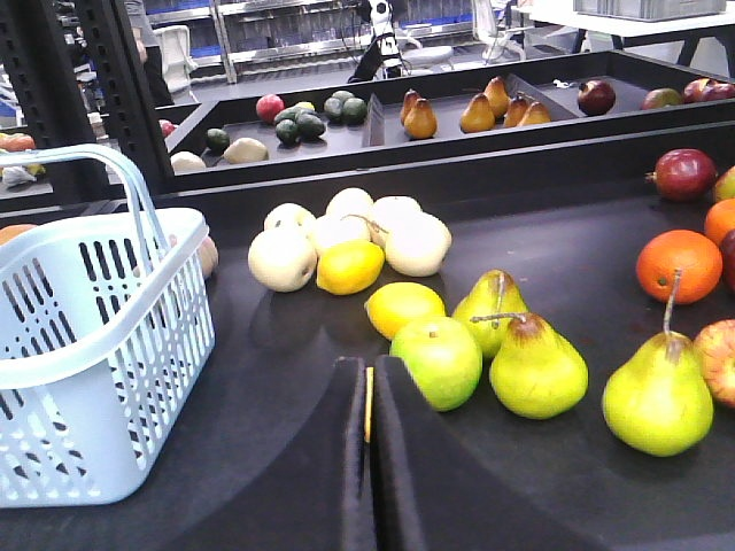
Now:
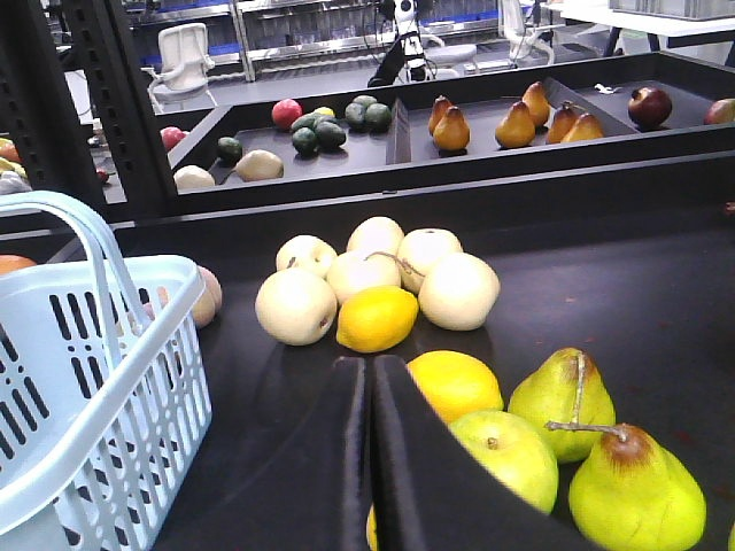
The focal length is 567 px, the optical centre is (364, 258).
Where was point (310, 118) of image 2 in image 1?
[292, 112]
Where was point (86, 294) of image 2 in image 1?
[110, 241]
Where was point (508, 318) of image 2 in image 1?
[459, 267]
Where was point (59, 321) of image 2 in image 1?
[86, 266]
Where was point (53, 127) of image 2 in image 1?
[63, 114]
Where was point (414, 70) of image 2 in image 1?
[389, 69]
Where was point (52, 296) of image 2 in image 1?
[81, 244]
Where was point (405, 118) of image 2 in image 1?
[380, 111]
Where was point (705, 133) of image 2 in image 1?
[637, 117]
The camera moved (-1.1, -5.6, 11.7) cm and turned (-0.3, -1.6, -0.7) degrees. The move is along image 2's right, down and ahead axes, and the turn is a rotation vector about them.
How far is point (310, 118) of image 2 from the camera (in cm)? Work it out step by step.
Same point in image 1: (292, 112)
Lens distortion: small
Corrected for the turn = (292, 112) rotated by (0.3, 1.6, 0.7) degrees = (310, 109)
Disparity in y = 109 - 118 = -9 px, too small to triangulate
Estimated depth ≈ 138.5 cm
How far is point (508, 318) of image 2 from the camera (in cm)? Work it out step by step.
Same point in image 1: (459, 267)
Lens distortion: small
Corrected for the turn = (459, 267) rotated by (0.3, 1.6, 0.7) degrees = (475, 265)
Disparity in y = 265 - 318 = -53 px
Pixels from centre = 265 - 258 = 7 px
Depth = (focal length × move down - pixels from centre × move ahead) / disparity = (567 × (-5.6) - 7 × 11.7) / (-53) = (-3175.2 - 81.9) / (-53) = -3257.1 / (-53) = 61.5 cm
